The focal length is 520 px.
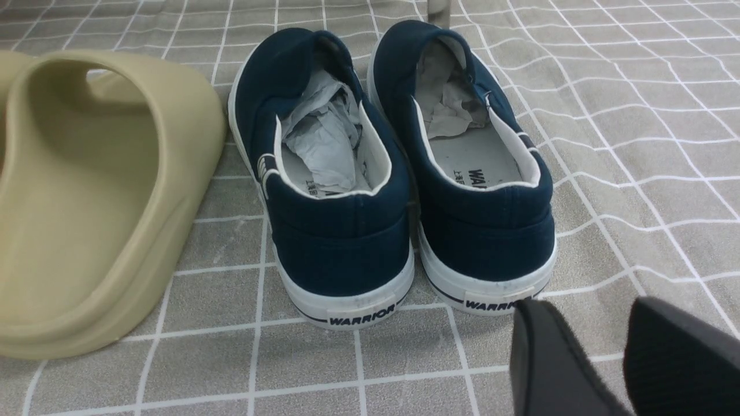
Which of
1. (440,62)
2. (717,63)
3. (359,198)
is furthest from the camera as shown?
(717,63)

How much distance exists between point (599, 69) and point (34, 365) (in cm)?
45.0

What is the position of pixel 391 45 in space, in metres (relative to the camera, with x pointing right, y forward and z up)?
(0.012, 0.301, 0.096)

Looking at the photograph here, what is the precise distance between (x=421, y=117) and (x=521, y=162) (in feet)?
0.172

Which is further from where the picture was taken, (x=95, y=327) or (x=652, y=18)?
(x=652, y=18)

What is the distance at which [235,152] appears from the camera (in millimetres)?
371

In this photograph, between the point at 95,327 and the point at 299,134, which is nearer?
the point at 95,327

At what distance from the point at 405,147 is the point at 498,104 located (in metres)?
0.053

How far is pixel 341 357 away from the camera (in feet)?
0.825

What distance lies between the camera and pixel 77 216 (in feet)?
0.984

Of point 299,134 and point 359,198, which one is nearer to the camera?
point 359,198

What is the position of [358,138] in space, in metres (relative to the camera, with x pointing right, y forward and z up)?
(-0.007, 0.297, 0.042)

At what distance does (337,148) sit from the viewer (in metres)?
0.308

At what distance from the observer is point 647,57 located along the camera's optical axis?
45.9 centimetres

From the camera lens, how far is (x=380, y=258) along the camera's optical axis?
0.238 meters

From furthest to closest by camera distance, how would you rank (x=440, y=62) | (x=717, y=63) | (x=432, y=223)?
(x=717, y=63), (x=440, y=62), (x=432, y=223)

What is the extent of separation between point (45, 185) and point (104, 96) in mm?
96

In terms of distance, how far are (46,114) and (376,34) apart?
11.53 inches

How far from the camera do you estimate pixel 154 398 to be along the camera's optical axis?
0.781ft

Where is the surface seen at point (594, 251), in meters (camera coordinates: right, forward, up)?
(0.127, 0.298, -0.022)

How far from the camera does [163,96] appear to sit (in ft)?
1.026

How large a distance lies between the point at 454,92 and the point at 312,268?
0.133 m

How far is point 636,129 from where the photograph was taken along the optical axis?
0.382m
